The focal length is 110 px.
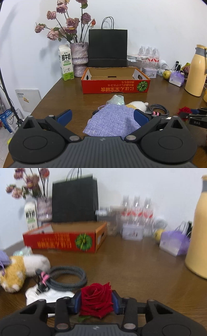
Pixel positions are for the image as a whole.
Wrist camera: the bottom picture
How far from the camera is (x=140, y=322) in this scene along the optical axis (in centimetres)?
13.2

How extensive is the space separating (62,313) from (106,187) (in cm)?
68.0

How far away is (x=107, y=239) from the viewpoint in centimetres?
52.4

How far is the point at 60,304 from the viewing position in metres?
0.077

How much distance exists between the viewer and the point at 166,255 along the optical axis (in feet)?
1.239

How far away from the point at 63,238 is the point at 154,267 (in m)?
0.297

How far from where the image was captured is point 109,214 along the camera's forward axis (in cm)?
54.0

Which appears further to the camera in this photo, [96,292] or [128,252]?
[128,252]

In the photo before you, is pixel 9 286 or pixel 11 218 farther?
pixel 11 218

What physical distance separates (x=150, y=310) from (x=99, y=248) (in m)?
0.356

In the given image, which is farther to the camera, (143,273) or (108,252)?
(108,252)

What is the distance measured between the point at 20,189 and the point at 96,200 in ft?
1.538

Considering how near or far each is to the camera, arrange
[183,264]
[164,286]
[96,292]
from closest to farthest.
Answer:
[96,292]
[164,286]
[183,264]

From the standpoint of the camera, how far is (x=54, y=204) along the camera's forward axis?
1.881 ft

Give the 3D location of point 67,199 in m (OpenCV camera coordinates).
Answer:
(-0.186, -0.288, 0.553)

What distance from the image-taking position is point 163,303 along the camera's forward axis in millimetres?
172

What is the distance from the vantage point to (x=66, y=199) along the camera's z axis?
554mm

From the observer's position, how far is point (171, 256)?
371mm

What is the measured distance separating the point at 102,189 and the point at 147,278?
571 millimetres

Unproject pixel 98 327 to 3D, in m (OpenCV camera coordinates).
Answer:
(-0.002, 0.040, 0.051)

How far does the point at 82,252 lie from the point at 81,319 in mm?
254

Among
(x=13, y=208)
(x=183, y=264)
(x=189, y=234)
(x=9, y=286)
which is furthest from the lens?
(x=13, y=208)

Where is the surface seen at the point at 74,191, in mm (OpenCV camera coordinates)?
(-146, -321, 531)
